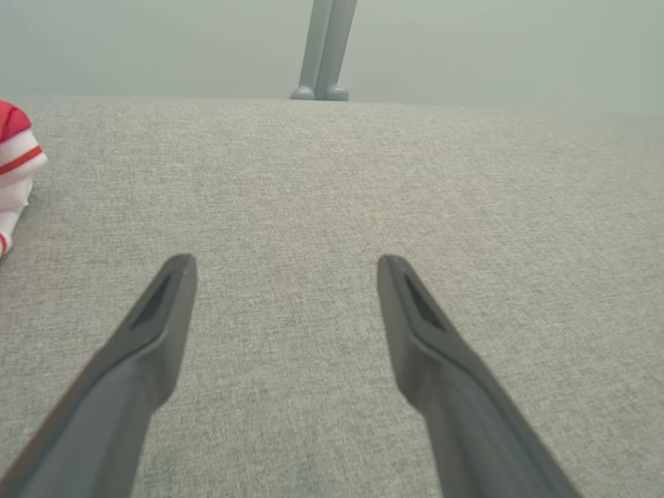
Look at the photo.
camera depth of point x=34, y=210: 0.19 metres
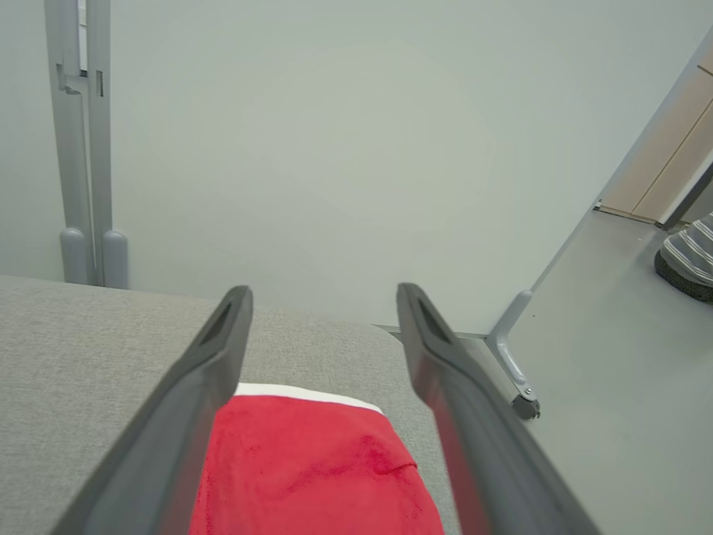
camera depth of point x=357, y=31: 0.50 metres
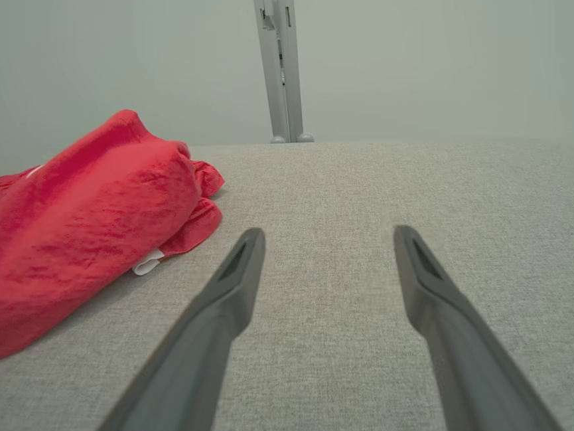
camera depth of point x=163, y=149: 0.24 metres
